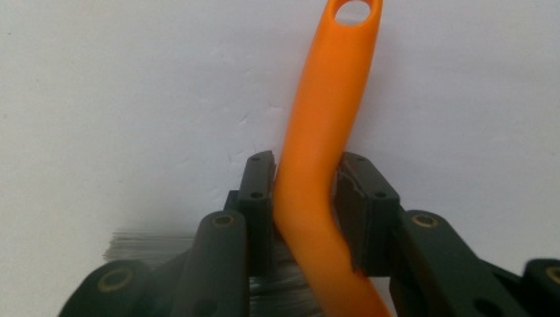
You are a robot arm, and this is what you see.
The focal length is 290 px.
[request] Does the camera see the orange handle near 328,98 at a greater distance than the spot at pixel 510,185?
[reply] nope
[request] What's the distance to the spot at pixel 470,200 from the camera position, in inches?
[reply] around 4.3 in
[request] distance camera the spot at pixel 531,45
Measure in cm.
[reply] around 13.5 cm
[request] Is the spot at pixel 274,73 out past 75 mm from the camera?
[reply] yep
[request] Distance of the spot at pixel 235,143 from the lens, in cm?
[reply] around 11.9 cm
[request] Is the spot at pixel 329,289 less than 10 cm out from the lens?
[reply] yep
